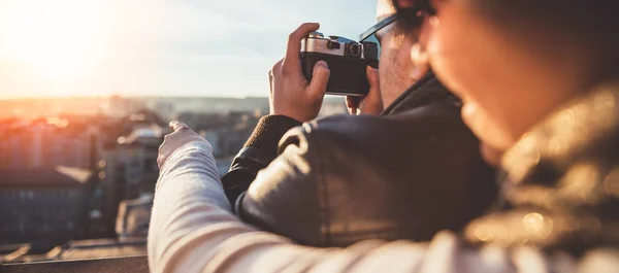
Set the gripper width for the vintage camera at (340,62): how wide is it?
0.13 m
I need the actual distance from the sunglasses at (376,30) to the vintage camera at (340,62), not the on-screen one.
0.25 m
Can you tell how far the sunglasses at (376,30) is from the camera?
1.33 m
